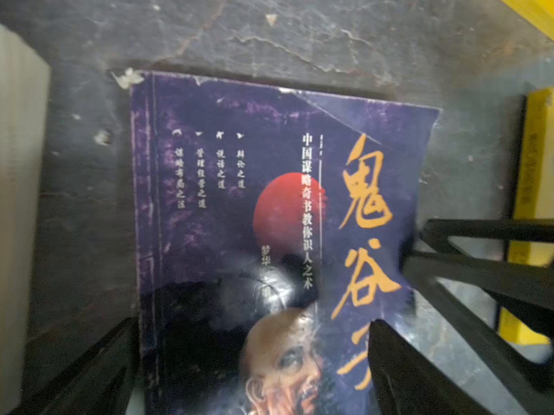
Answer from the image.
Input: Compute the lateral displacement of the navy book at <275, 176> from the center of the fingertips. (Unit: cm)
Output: right by 1.1
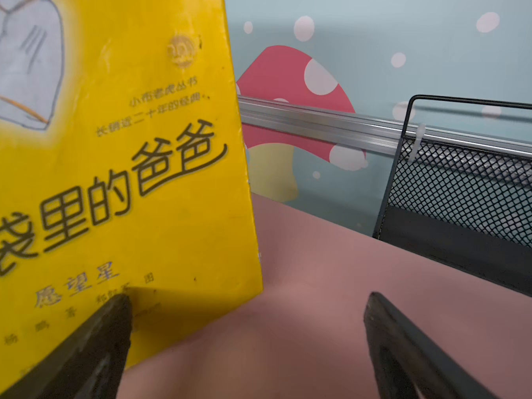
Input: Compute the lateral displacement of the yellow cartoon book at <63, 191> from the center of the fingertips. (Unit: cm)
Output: left by 5.6
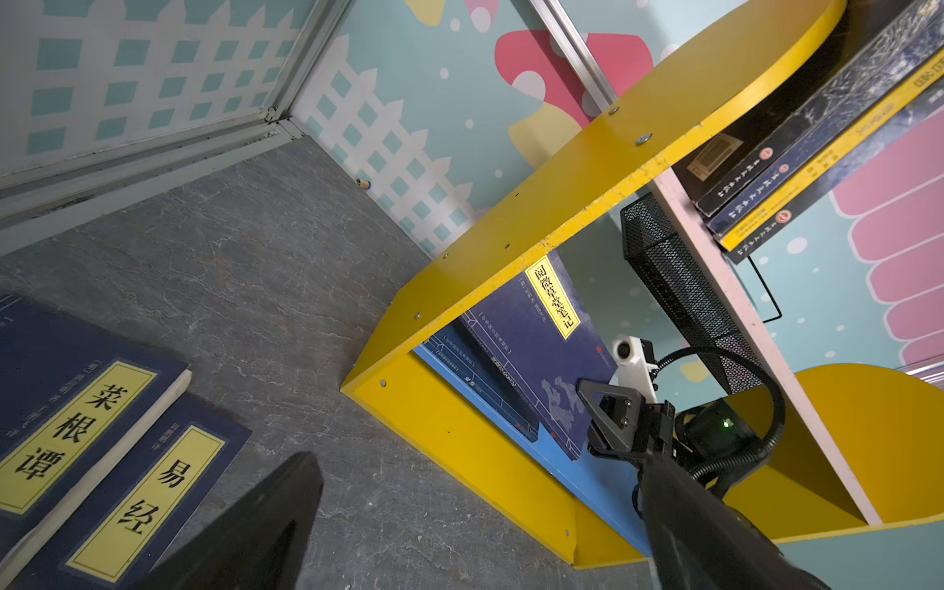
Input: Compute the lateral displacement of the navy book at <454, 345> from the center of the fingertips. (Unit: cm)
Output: left by 2.3
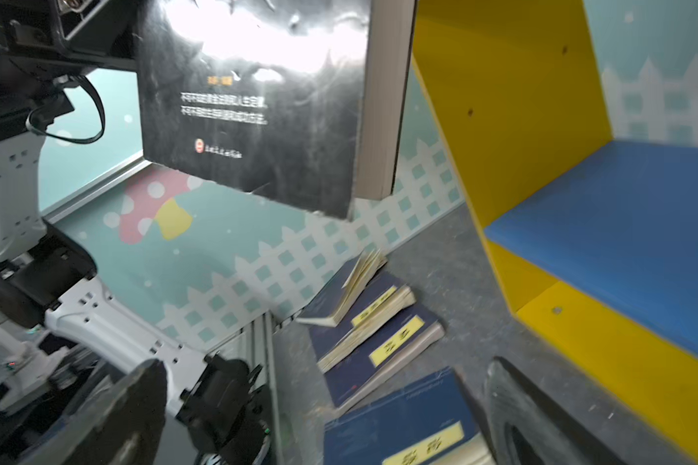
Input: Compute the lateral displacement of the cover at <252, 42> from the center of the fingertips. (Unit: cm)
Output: left by 2.7
